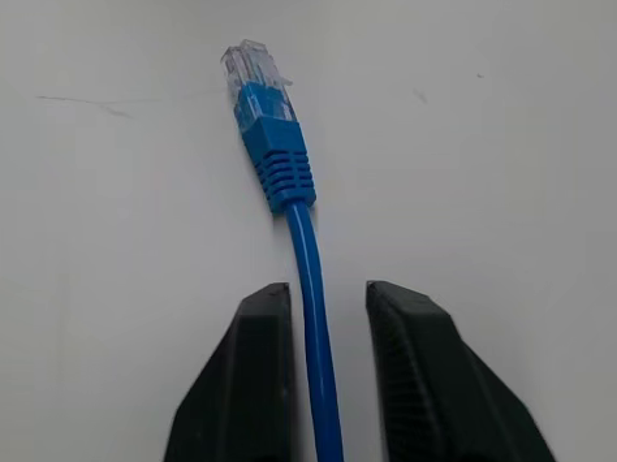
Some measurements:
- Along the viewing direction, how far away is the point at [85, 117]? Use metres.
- Maybe 0.125 metres.
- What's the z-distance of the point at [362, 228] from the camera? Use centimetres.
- Close to 11.8 centimetres.
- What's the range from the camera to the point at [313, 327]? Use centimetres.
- Close to 10.0 centimetres.
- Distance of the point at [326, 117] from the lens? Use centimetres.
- That's 13.2 centimetres.
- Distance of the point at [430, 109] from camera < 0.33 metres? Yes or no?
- Yes.
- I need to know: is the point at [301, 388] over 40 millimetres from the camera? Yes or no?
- Yes.
